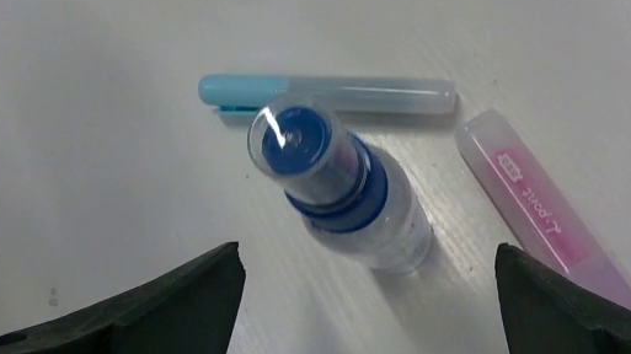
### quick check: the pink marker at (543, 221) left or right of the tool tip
Right

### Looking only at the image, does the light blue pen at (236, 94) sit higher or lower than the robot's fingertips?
Higher

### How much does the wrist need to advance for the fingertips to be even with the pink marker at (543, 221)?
3.0 cm

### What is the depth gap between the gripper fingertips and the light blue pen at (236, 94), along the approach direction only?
9.4 cm

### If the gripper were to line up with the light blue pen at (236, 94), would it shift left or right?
Left

